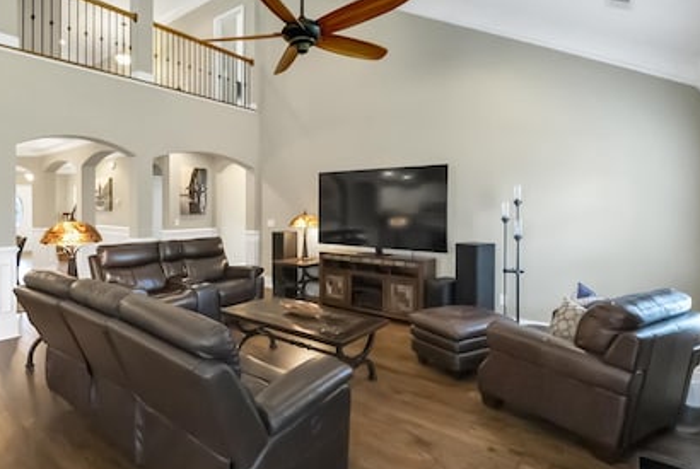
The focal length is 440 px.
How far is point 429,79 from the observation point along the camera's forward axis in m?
5.63

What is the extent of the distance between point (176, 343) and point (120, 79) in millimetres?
4547

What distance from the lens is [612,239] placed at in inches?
195

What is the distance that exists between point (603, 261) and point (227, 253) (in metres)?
5.93

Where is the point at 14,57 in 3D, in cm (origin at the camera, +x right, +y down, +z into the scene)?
(-351, -185, 388)

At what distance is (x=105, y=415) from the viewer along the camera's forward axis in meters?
2.42

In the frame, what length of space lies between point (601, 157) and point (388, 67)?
270 cm

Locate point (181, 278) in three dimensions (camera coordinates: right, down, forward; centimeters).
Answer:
(-209, 53, 511)

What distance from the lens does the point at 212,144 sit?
20.5ft

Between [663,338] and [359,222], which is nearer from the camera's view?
[663,338]

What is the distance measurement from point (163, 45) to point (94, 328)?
6.29 meters

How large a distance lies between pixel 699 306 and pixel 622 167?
4.71 ft

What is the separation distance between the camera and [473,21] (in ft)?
16.8

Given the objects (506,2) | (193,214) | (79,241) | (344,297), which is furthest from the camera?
(193,214)

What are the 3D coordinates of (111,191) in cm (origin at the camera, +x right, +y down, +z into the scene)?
(-494, -88, 822)

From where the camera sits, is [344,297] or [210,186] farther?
[210,186]

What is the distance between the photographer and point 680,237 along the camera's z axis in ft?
15.5

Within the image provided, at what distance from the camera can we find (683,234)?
471cm

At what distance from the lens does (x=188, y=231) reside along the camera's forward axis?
770 cm

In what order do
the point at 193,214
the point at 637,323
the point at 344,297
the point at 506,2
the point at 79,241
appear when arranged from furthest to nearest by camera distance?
the point at 193,214
the point at 344,297
the point at 506,2
the point at 79,241
the point at 637,323

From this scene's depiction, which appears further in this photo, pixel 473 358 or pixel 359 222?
pixel 359 222

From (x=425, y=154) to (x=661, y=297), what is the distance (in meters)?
3.27

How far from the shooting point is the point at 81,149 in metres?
7.40
